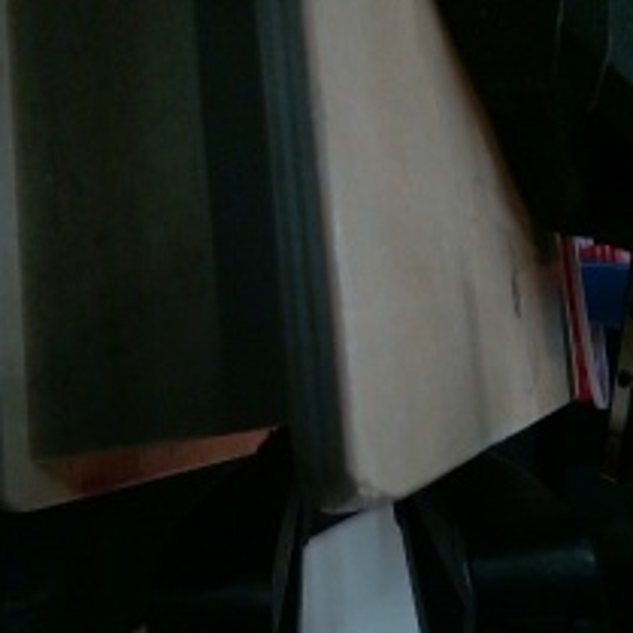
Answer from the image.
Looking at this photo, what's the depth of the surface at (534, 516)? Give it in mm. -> 76 millimetres, roughly.
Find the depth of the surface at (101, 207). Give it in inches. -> Looks like 3.6 inches.
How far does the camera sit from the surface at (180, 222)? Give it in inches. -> The surface at (180, 222) sits about 3.1 inches away.
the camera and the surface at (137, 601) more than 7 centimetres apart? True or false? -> True
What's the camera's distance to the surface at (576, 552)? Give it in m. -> The depth is 0.070 metres.
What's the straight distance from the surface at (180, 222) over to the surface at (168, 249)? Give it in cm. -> Just about 0.4 centimetres.
